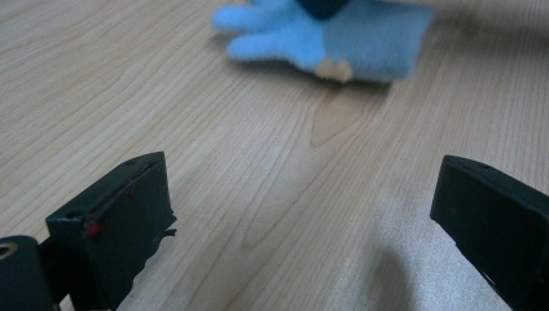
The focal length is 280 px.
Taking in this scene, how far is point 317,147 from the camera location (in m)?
0.139

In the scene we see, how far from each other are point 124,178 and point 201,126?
0.080 meters

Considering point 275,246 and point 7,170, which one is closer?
point 275,246

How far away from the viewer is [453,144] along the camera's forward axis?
0.138 m

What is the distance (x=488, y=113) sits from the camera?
5.89 inches

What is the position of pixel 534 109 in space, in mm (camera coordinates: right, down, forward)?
(140, -25, 150)

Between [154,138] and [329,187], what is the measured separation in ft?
0.302

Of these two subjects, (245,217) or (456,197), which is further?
(245,217)

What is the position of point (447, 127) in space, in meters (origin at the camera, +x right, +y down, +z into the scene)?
(0.089, -0.015, 0.144)

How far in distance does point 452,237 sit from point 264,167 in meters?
0.078

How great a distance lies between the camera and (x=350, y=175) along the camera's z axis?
0.425 feet

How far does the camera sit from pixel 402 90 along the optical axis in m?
0.162

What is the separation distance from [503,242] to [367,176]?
64 millimetres

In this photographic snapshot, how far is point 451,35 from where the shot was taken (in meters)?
0.193

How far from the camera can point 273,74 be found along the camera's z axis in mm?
173

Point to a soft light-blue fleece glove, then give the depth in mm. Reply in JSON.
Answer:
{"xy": [337, 34], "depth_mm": 155}

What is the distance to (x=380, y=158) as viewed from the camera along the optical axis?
0.134m

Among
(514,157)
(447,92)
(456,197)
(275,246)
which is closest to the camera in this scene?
(456,197)
